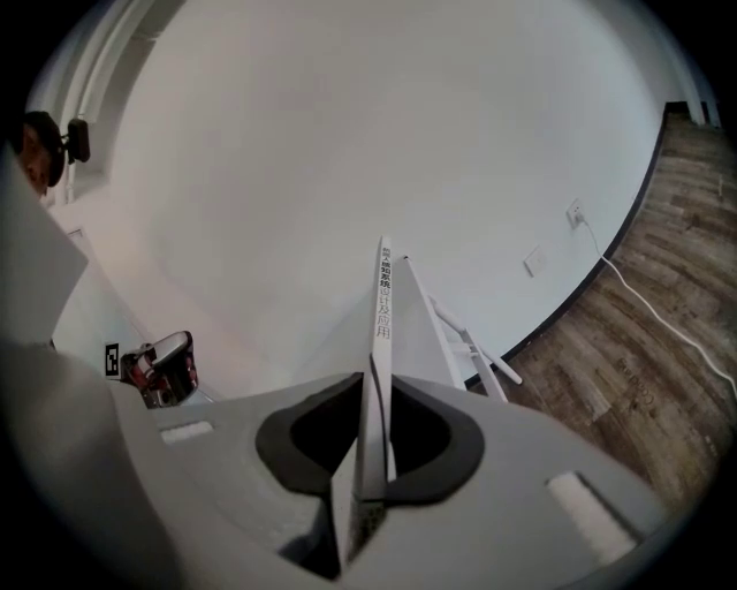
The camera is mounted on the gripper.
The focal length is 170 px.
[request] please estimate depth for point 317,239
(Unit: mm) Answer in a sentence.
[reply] The range from the camera to point 317,239 is 449 millimetres.
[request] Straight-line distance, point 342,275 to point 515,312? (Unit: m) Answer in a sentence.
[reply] Point 515,312 lies at a distance from point 342,275 of about 0.569 metres.
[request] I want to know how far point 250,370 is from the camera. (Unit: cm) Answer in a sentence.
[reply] Point 250,370 lies at roughly 65.5 centimetres from the camera.
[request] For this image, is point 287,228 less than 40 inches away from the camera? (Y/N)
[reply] Y
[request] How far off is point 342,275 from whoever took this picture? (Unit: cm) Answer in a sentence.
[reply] In this image, the depth of point 342,275 is roughly 49.0 centimetres.
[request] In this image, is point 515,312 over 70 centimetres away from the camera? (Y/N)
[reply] N
